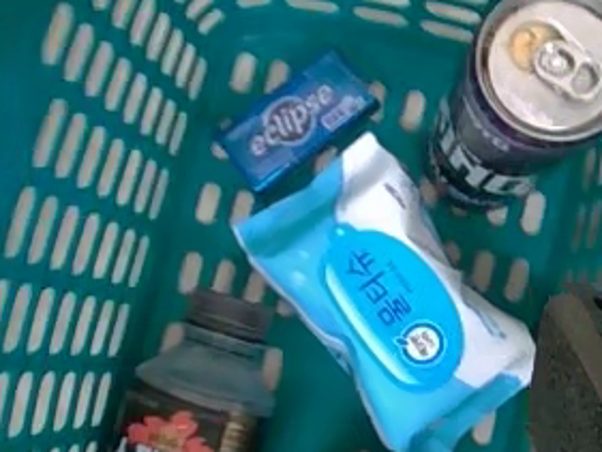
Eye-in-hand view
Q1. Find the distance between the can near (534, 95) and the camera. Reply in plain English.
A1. Roughly 11.2 inches from the viewpoint.

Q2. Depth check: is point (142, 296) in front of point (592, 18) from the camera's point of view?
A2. No

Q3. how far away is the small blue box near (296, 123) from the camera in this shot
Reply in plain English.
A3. The small blue box near (296, 123) sits about 16.3 inches away.

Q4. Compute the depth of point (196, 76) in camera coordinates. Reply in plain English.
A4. That's 16.4 inches.

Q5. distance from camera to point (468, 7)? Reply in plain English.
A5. It's about 15.1 inches away.

